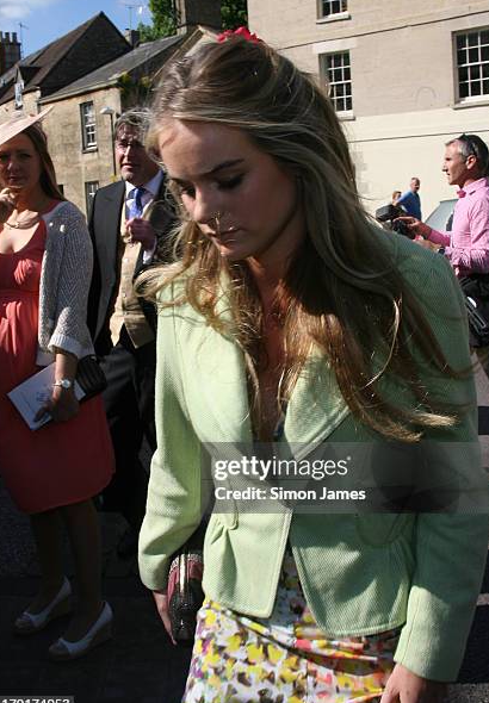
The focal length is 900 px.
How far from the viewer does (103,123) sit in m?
39.3

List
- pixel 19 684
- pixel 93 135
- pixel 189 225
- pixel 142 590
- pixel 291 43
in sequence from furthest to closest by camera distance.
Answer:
pixel 93 135 > pixel 291 43 > pixel 142 590 > pixel 19 684 > pixel 189 225

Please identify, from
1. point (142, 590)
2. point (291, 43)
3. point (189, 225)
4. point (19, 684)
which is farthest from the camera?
point (291, 43)

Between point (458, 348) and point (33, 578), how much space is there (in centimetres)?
339

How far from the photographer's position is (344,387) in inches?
63.8

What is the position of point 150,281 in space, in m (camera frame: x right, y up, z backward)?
(-0.21, 0.16, -2.02)

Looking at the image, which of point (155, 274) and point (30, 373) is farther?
point (30, 373)

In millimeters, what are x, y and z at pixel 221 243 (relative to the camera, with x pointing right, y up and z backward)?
(-43, 200, -1665)

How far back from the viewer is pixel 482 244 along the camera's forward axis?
18.3 ft

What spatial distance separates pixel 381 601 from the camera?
1614 millimetres

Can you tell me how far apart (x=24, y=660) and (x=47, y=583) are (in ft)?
1.22

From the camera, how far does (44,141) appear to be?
3744 mm

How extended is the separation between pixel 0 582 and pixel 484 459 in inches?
130

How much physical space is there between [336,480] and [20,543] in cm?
371

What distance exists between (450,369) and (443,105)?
25053mm

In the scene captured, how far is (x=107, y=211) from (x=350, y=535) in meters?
2.93

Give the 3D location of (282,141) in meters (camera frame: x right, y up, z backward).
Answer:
(0.07, 0.38, -1.63)

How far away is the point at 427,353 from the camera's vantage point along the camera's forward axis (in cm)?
161

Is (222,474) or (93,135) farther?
(93,135)

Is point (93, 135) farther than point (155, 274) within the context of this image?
Yes

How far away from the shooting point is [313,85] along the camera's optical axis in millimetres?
1750

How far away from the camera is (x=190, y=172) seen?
1.63m

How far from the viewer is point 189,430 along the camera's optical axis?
6.27ft
